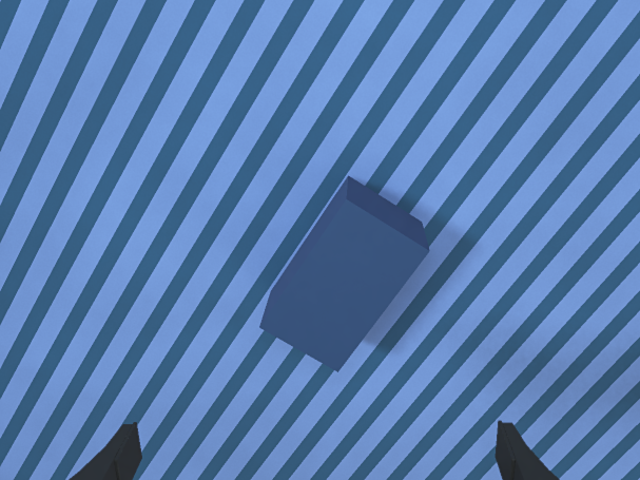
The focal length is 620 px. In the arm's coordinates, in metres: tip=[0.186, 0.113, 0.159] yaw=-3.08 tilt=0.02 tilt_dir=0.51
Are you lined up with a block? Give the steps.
Block: pixel (345, 274)
Going straight down, the gripper lands at: (334, 270)
Error right in the picture ≈ 0.005 m
Error up in the picture ≈ -0.002 m
Picture right, in the arm's axes = (cos(yaw), sin(yaw)) = (cos(-3.08), sin(-3.08)) = (-0.998, -0.062)
Picture up, in the arm's axes = (-sin(yaw), cos(yaw)) = (0.062, -0.998)
Move = error right × picture right + error up × picture up = 0.005 × (-0.998, -0.062) + (-0.002) × (0.062, -0.998) = (-0.005, 0.002) m
Goal = tip + move = (0.186, 0.113) + (-0.005, 0.002) = (0.181, 0.115) m
Distance to move = √((-0.005)² + 0.002²) = 0.005 m
Lined up (within 0.02 m)? 0.005 < 0.02, so yes
